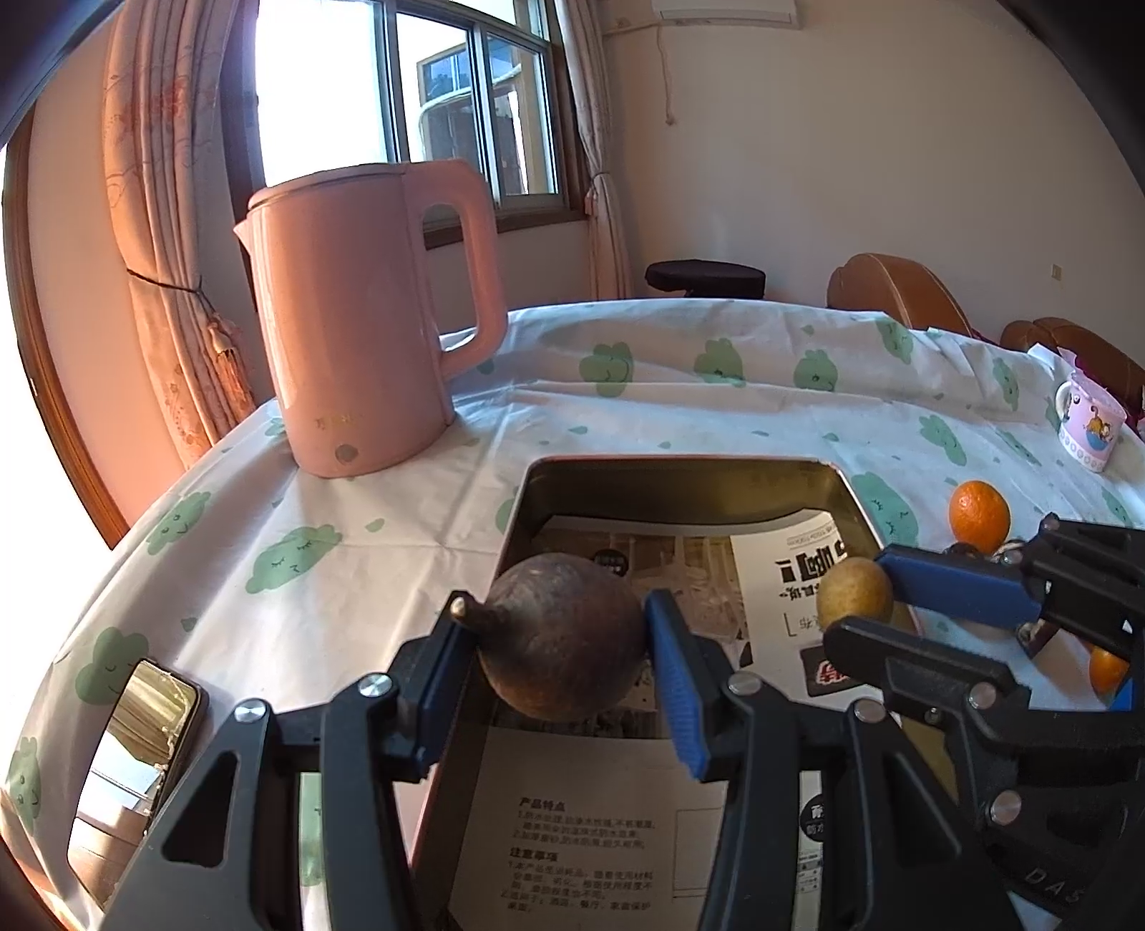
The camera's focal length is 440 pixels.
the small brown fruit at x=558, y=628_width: 4.4 cm.
